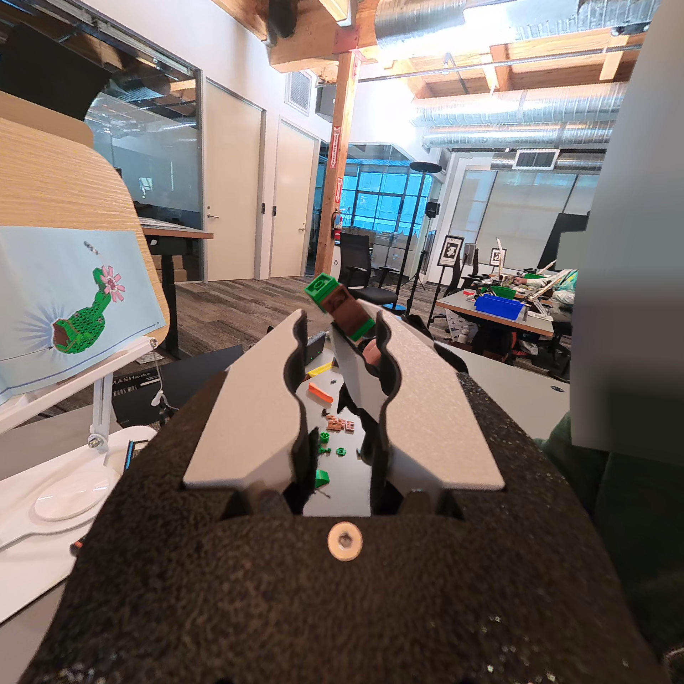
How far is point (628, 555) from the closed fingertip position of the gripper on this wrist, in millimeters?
347

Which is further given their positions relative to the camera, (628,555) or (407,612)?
(628,555)

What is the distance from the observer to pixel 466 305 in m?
2.152

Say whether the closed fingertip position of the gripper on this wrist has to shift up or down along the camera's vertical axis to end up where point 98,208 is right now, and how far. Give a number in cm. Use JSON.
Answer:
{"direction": "up", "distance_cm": 13.4}

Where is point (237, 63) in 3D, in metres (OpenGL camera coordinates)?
(-1.290, 3.424, -3.530)

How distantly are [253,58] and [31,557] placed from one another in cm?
516.6

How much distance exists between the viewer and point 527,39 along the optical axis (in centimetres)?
220.9

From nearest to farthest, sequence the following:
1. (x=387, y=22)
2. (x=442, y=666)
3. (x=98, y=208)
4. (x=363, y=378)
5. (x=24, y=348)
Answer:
(x=442, y=666), (x=363, y=378), (x=24, y=348), (x=98, y=208), (x=387, y=22)

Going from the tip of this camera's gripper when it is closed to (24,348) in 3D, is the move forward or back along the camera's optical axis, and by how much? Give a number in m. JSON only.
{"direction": "forward", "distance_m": 0.078}

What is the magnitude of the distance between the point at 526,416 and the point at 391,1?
3446 mm

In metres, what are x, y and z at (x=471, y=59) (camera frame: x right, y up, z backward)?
(1.654, 3.617, -3.677)

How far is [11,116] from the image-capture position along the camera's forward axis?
936mm

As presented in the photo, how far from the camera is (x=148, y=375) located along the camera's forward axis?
0.493 meters

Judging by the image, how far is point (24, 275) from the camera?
0.233 meters

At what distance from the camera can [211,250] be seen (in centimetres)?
411.0

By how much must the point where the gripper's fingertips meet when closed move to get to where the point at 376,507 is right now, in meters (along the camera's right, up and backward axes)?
(0.043, -0.226, -0.214)

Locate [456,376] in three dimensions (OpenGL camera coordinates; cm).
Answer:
(3.7, -1.1, -9.2)

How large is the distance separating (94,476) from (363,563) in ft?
1.471

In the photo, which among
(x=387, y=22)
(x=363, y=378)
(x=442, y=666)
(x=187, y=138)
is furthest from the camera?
(x=187, y=138)

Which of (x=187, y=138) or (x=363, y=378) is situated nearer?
(x=363, y=378)

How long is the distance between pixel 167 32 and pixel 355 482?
454.2 cm

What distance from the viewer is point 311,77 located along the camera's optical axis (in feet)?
14.436

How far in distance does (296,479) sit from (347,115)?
4447 millimetres

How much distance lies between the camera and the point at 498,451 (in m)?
0.069

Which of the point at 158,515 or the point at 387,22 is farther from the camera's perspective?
the point at 387,22

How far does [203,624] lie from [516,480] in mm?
63

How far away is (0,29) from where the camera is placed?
2.229m
